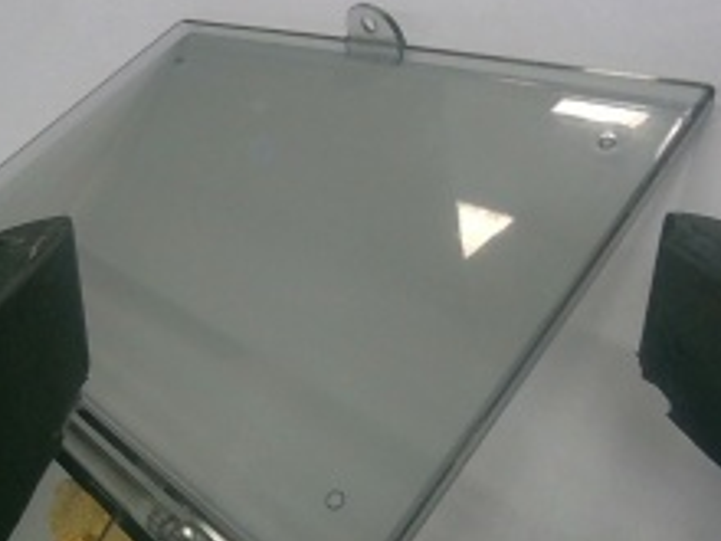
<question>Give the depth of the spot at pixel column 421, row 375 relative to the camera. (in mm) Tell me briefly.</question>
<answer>It's about 153 mm away.</answer>
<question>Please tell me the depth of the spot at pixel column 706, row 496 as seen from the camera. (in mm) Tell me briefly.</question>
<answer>It's roughly 119 mm from the lens.</answer>
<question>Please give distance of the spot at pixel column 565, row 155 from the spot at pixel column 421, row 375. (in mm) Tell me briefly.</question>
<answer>approx 58 mm</answer>
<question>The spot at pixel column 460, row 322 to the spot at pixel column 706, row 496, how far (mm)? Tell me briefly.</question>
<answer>Approximately 55 mm.</answer>
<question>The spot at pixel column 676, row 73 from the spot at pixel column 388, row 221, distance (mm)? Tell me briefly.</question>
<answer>The distance is about 70 mm.</answer>
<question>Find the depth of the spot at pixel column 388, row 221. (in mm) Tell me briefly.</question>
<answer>Close to 175 mm.</answer>
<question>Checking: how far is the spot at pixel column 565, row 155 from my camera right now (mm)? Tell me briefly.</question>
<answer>Depth: 160 mm.</answer>
